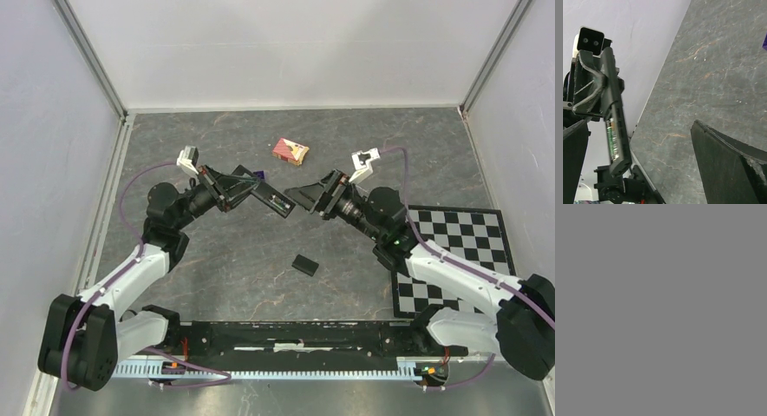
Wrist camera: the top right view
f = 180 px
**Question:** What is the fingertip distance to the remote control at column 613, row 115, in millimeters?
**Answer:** 35

